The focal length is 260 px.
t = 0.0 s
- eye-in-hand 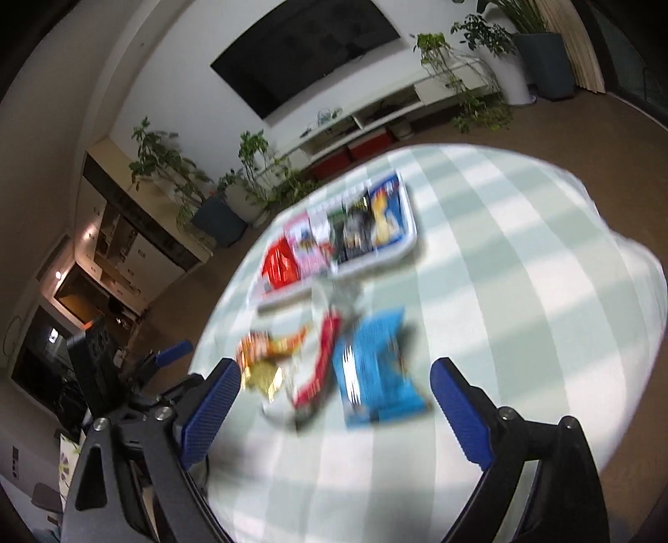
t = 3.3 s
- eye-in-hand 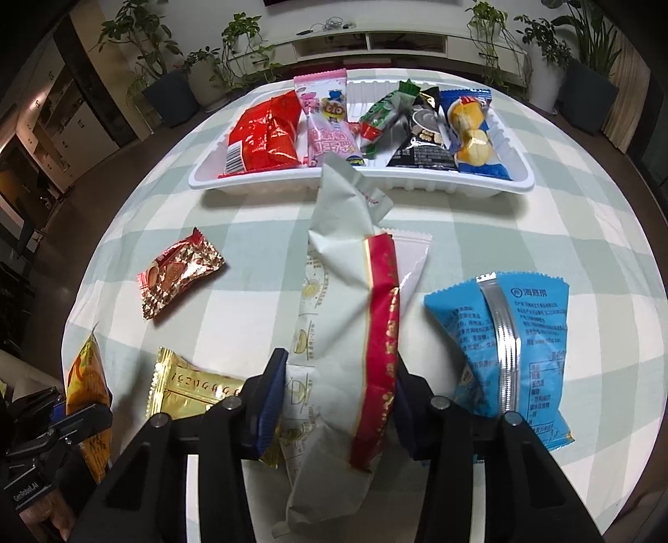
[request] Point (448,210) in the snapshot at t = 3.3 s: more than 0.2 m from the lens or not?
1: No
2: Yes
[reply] 1: No
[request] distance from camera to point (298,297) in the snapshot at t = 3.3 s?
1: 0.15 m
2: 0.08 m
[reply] 1: 0.15 m
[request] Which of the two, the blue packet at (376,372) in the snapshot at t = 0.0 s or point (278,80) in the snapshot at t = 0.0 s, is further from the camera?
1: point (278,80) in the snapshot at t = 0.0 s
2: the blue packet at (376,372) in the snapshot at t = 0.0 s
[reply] 1: point (278,80) in the snapshot at t = 0.0 s
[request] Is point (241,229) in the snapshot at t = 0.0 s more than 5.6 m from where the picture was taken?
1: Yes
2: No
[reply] 2: No
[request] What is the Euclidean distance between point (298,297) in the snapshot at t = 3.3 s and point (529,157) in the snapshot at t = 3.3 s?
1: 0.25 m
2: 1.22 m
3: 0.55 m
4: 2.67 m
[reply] 1: 0.25 m
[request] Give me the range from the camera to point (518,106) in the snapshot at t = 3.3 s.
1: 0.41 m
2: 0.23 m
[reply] 2: 0.23 m
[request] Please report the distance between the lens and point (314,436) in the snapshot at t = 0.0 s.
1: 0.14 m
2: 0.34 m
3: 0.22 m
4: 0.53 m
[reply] 3: 0.22 m
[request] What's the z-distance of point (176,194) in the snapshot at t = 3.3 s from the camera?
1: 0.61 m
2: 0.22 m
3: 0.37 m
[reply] 2: 0.22 m
